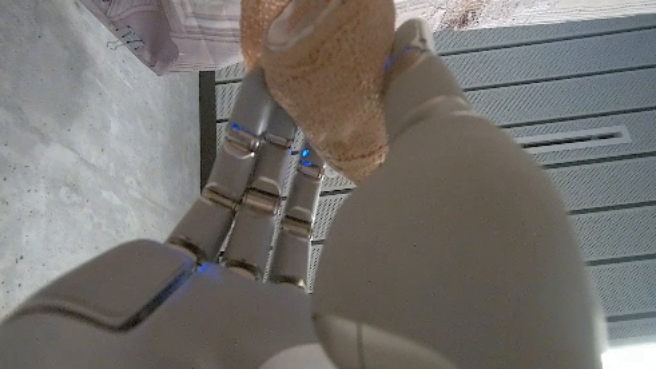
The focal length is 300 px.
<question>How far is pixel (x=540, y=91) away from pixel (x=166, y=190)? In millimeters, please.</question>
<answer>Just about 1663 millimeters.</answer>
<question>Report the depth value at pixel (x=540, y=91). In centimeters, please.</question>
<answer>About 149.0 centimeters from the camera.</answer>
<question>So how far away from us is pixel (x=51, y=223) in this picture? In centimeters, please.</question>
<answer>About 52.4 centimeters from the camera.</answer>
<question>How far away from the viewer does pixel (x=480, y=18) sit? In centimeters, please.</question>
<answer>Looks like 68.3 centimeters.</answer>
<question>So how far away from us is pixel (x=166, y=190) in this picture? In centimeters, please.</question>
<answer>Approximately 99.1 centimeters.</answer>
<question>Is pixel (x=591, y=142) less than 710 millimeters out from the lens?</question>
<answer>No</answer>
